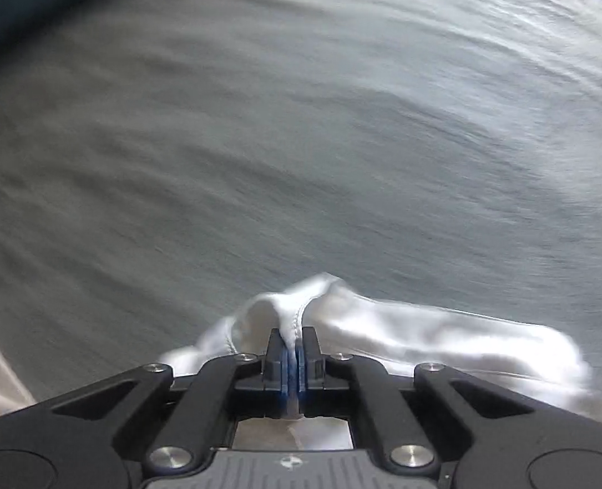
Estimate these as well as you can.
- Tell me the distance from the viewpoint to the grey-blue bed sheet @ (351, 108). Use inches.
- 15.0in.
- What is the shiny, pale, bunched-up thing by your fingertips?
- A piece of white fabric.
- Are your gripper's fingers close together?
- Yes, they are.
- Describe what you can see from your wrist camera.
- A wide, softly rippled grey fabric surface fills most of the view, and the picture is somewhat blurry. Pale, shiny white fabric is bunched up near the tips of my dark gripper, which sits along the bottom edge.
